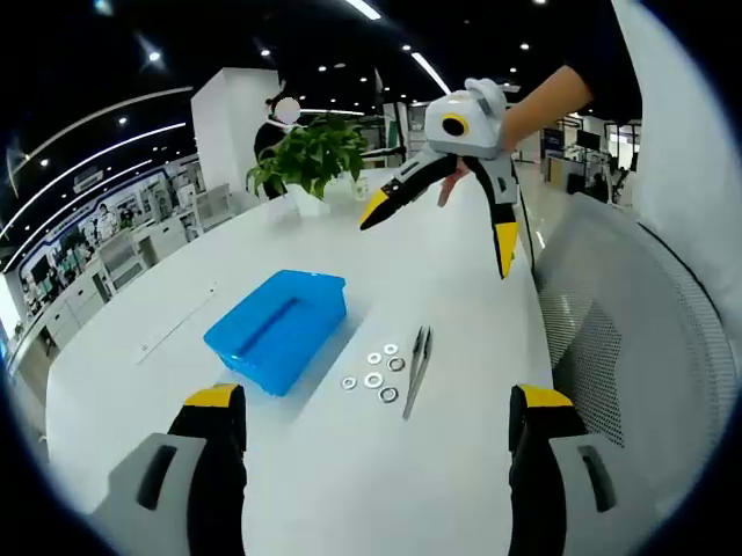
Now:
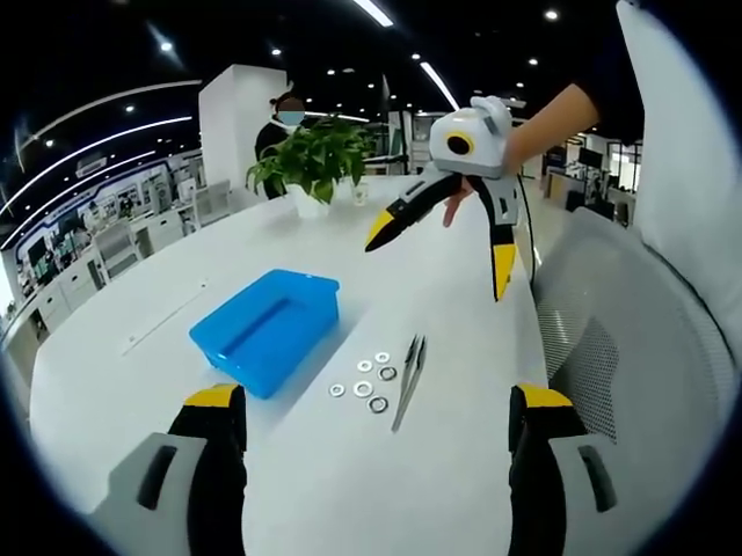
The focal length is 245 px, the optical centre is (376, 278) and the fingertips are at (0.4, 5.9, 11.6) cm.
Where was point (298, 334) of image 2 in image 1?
[309, 331]
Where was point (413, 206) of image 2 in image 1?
[408, 186]
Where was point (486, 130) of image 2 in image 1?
[480, 111]
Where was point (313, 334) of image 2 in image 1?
[323, 330]
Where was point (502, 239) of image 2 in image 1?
[503, 217]
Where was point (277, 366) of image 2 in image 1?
[290, 363]
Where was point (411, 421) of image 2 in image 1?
[420, 412]
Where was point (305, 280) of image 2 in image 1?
[311, 279]
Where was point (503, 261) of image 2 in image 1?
[506, 239]
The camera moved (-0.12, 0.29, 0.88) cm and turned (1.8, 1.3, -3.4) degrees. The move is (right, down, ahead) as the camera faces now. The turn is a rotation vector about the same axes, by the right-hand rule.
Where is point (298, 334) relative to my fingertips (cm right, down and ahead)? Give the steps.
Match in image 1: (309, 331)
Lens distortion: small
With the camera's turn undone = (309, 331) rotated by (-1.8, -1.3, 3.4) degrees = (299, 335)
Disparity in x = 299 − 298 = 1 px, too small to triangulate
Depth ≈ 24.6 cm
Right of the camera ≈ -8.2 cm
Down from the camera ≈ 5.9 cm
Offset = (right, down, depth) − fingertips = (-8.2, 5.9, 24.6) − (0.4, 5.9, 11.6) = (-8.6, 0.0, 13.0) cm
Between the fingers? no
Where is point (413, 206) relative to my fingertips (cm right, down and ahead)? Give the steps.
Match in image 1: (408, 186)
Lens distortion: small
With the camera's turn undone = (408, 186) rotated by (-1.8, -1.3, 3.4) degrees = (407, 197)
Disparity in y = 197 − 206 = -9 px, too small to triangulate
Depth ≈ 25.9 cm
Right of the camera ≈ 4.1 cm
Down from the camera ≈ -7.9 cm
Offset = (right, down, depth) − fingertips = (4.1, -7.9, 25.9) − (0.4, 5.9, 11.6) = (3.7, -13.8, 14.3) cm
Between the fingers? no
